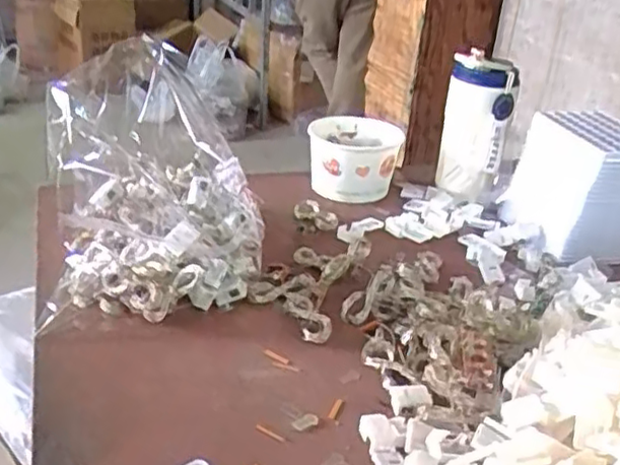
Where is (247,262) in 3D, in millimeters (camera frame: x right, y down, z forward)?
(-55, 26, 597)

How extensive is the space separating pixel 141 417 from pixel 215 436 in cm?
5.2

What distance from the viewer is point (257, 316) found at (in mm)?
582

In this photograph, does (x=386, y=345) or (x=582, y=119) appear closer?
(x=386, y=345)

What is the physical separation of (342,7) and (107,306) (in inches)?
97.56

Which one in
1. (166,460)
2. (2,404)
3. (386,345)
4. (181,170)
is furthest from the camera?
(2,404)

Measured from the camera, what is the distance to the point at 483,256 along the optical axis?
2.305 feet

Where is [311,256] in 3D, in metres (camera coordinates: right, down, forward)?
(0.001, 0.023, 0.668)

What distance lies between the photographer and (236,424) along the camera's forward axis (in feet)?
1.528

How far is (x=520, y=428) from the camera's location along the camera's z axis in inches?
17.33

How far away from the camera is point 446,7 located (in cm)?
132.0

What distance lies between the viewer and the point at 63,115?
573mm

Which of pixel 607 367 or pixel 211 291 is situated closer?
pixel 607 367

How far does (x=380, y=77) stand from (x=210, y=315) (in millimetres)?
1136

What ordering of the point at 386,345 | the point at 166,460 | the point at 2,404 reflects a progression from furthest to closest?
the point at 2,404
the point at 386,345
the point at 166,460

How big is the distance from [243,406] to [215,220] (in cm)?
17.8

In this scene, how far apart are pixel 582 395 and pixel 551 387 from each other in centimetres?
2.8

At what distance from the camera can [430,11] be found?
4.612 feet

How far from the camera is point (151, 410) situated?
0.467m

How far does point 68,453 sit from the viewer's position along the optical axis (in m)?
0.430

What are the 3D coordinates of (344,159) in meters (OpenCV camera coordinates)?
(0.040, -0.083, 0.792)

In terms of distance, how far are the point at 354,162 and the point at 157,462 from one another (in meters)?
0.452

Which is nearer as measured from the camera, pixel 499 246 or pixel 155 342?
pixel 155 342
